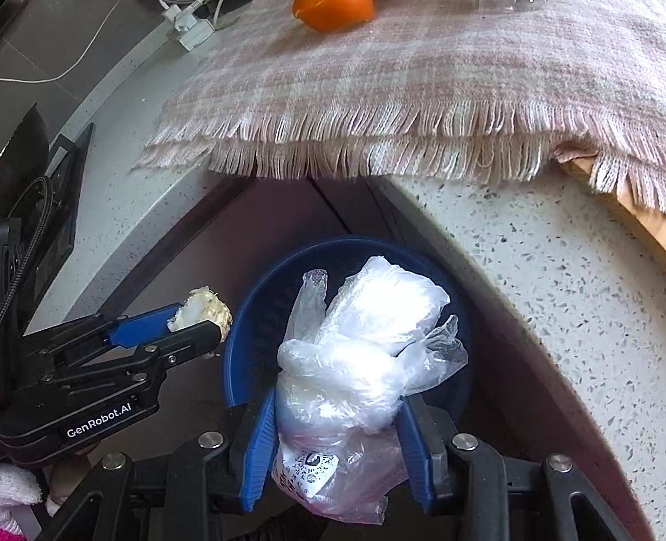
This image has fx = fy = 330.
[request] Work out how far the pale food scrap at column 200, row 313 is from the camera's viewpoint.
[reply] 210 mm
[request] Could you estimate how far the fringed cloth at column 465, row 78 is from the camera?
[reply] 147 mm
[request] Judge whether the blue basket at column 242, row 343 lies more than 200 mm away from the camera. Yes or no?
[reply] Yes
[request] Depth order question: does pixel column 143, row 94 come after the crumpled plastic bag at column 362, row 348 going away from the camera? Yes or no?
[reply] Yes
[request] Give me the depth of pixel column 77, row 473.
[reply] 122 mm
